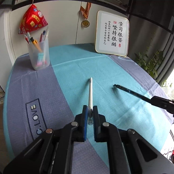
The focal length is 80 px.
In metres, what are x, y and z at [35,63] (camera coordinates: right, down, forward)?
(-0.166, -0.075, 0.217)

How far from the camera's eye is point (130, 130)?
64 mm

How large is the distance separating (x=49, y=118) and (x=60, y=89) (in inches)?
3.08

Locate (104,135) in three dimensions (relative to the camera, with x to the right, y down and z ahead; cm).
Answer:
(1.7, 4.7, 6.8)

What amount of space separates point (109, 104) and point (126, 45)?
364 millimetres

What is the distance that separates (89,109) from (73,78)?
134mm

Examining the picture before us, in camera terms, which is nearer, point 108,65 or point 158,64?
point 108,65

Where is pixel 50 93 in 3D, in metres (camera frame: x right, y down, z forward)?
(-0.089, 0.016, 0.186)

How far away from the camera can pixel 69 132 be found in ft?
0.22

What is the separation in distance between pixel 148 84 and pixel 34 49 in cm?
43.0

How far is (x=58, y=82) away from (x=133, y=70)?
12.36 inches

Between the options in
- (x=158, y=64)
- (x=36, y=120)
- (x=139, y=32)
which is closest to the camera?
(x=36, y=120)

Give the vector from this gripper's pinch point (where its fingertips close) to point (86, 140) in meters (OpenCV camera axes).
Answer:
(-0.009, 0.063, -0.003)

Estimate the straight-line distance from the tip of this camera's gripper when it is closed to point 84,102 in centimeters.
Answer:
5.6

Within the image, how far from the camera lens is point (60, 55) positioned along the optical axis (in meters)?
0.32

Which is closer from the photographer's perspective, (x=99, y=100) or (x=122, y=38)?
(x=99, y=100)

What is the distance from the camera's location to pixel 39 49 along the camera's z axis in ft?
0.64

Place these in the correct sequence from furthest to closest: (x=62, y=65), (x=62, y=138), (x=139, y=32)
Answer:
1. (x=139, y=32)
2. (x=62, y=65)
3. (x=62, y=138)

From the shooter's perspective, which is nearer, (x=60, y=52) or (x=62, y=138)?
(x=62, y=138)

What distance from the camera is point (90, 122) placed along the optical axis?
114 mm

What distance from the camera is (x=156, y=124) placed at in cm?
15.4

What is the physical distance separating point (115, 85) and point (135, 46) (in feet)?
2.53

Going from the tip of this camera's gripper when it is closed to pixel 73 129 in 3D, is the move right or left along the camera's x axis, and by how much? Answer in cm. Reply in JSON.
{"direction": "left", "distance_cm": 2.1}

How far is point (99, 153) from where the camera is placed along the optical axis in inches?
4.41

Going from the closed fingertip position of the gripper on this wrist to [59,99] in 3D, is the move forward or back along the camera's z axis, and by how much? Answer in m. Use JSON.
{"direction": "forward", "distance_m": 0.051}

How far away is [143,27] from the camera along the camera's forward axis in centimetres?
51.7

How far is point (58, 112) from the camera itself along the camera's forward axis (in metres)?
0.16
